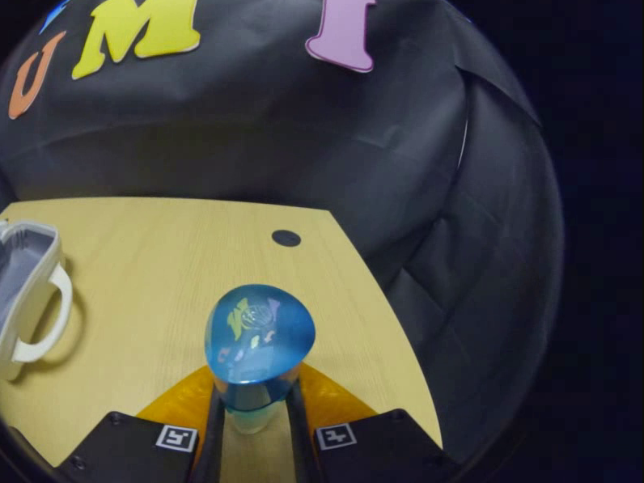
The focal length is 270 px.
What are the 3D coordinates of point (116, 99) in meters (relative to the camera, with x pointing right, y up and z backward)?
(-0.409, 0.386, -0.375)

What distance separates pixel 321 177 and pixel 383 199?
0.219m

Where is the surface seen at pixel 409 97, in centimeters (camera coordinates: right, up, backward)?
(27.3, 44.5, -60.8)

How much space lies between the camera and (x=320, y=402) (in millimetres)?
92

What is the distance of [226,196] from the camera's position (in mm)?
611

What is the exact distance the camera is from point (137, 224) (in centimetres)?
39.5

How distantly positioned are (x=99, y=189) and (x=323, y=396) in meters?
0.694

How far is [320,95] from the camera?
53.8 cm

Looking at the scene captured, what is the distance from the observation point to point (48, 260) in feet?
0.589

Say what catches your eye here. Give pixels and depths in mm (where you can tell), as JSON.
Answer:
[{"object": "suitcase", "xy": [8, 292]}, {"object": "bottle", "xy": [258, 337], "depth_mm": 79}]

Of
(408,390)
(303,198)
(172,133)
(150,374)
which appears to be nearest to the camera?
(150,374)

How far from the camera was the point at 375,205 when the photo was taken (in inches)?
30.87

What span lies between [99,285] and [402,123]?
78.7 centimetres

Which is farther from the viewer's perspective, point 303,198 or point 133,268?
point 303,198

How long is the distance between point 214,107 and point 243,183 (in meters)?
0.221

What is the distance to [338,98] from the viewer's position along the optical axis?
1.821 feet

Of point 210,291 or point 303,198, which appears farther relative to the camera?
point 303,198

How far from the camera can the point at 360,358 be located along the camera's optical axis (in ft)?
1.002
